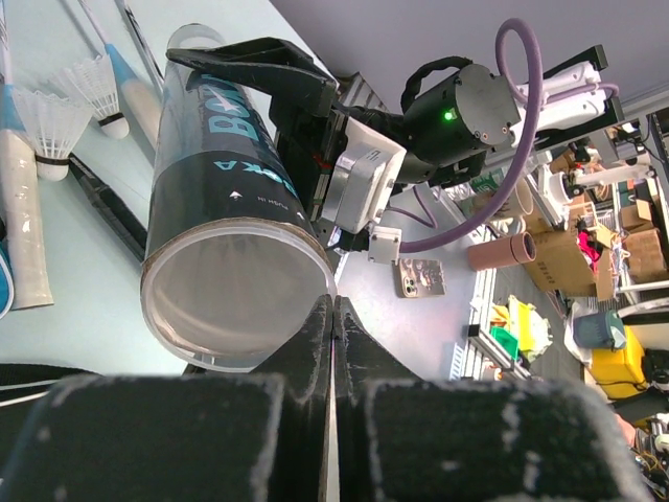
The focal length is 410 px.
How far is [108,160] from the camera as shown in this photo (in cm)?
43.3

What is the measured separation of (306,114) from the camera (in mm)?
290

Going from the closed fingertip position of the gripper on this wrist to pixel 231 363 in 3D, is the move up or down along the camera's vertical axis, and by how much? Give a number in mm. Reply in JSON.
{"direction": "down", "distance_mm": 22}

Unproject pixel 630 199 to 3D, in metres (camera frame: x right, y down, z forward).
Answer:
(2.750, -0.517, 3.797)

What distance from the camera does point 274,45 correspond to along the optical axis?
11.52 inches

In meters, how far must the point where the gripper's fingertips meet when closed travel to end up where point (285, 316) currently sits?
0.02

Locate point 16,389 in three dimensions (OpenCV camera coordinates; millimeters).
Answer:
(-267, 112, 335)

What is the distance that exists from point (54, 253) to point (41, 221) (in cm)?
3.4

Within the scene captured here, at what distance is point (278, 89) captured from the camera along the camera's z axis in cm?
25.9

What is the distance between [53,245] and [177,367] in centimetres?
17.3

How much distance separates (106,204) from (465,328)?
71.8cm

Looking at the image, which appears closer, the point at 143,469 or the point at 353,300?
the point at 143,469

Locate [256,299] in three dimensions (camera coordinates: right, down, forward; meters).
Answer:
(-0.030, 0.017, 0.153)

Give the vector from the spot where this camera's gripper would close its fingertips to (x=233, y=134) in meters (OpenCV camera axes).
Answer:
(-0.046, -0.073, 0.038)

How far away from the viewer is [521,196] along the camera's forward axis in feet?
2.97

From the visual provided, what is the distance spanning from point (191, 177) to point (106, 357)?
1.062 feet

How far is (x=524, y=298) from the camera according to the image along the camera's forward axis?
302.7 centimetres

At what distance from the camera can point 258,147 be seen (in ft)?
0.61

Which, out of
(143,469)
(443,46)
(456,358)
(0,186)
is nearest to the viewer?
(143,469)

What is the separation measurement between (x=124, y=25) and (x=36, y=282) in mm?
326

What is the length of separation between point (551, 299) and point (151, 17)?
3651mm

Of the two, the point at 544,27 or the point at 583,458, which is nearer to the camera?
the point at 583,458

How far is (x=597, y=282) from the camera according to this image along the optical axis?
3.25m

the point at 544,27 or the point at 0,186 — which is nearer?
the point at 0,186

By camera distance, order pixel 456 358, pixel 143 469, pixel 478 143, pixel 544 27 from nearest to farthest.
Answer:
1. pixel 143 469
2. pixel 478 143
3. pixel 544 27
4. pixel 456 358

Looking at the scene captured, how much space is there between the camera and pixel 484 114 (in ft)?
0.88

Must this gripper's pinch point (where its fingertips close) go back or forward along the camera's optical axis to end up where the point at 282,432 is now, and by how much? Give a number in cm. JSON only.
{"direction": "back", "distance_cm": 10.8}
